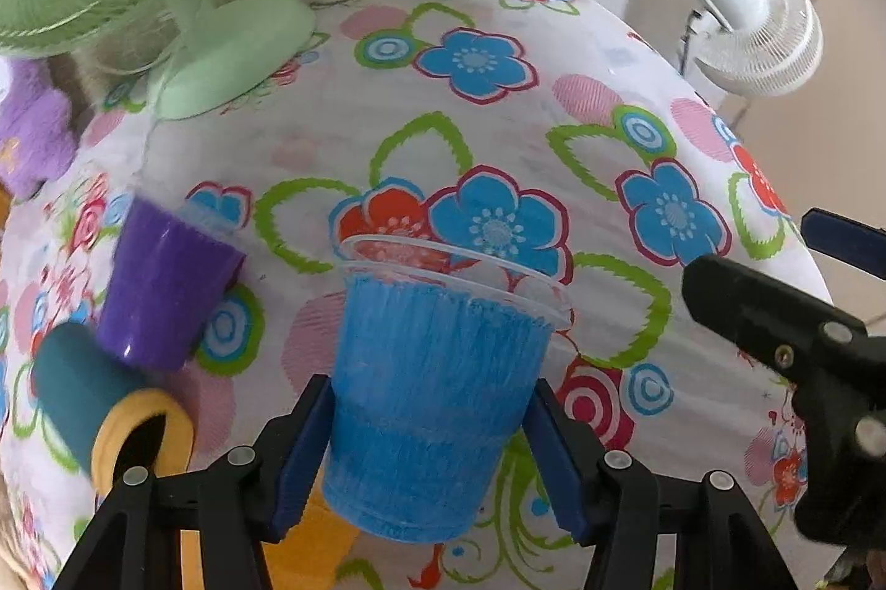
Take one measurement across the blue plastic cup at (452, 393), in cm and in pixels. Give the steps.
Actual size: about 5.5 cm
Endpoints: (332, 384), (529, 400)
Size in the image = sqrt((529 - 332)^2 + (400 - 384)^2) = 198 px
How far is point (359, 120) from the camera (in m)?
0.225
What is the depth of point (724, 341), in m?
0.162
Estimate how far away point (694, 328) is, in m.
0.167
